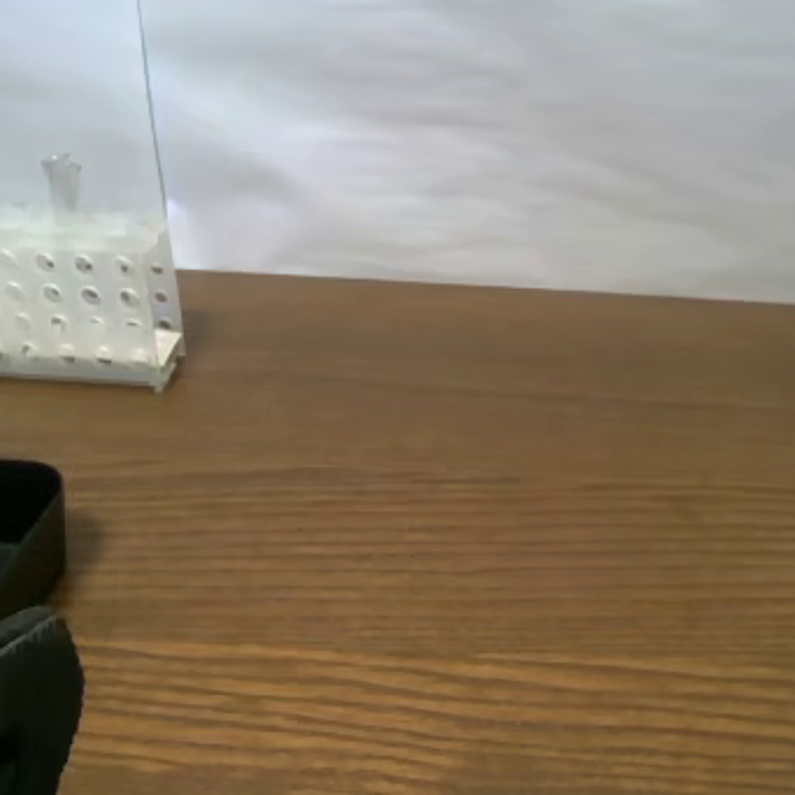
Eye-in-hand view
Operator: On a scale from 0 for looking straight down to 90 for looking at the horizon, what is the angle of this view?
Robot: 59°
